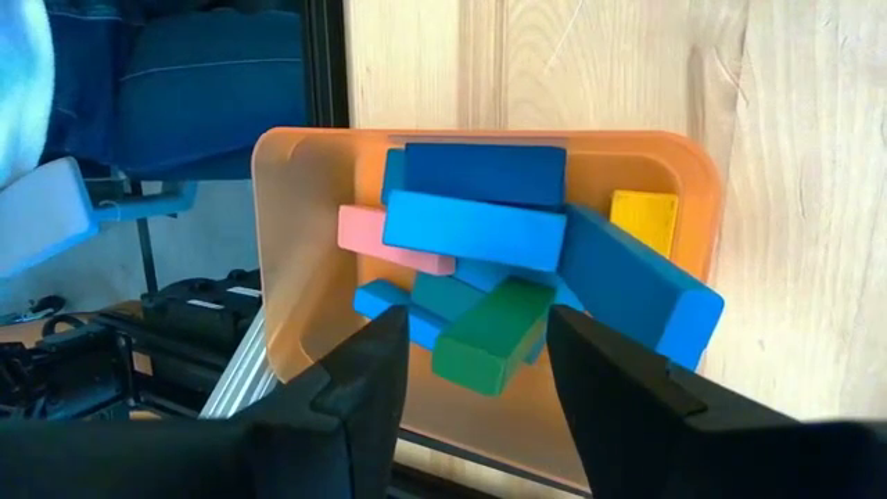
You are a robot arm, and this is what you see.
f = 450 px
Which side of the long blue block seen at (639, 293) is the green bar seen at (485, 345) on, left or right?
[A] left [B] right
A
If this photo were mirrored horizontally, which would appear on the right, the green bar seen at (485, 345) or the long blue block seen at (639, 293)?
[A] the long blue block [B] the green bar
B
